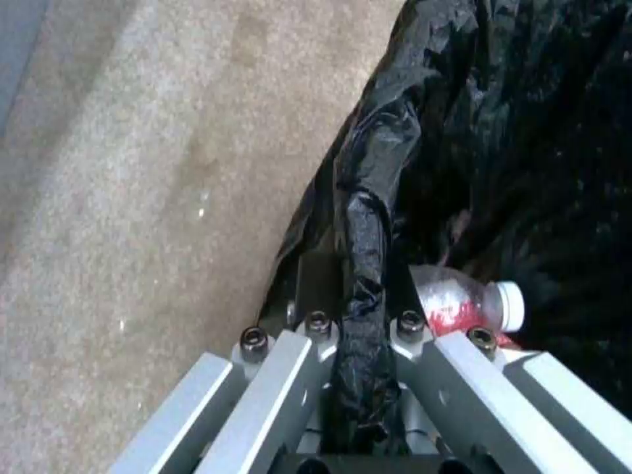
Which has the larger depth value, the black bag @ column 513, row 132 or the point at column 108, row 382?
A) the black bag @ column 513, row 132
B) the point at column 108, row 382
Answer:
B) the point at column 108, row 382
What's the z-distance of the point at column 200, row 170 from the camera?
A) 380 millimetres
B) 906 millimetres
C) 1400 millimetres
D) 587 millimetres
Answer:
A) 380 millimetres
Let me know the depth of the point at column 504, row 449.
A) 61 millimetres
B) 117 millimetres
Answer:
A) 61 millimetres
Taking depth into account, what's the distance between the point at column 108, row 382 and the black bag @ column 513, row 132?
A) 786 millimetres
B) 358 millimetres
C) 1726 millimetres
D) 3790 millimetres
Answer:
B) 358 millimetres
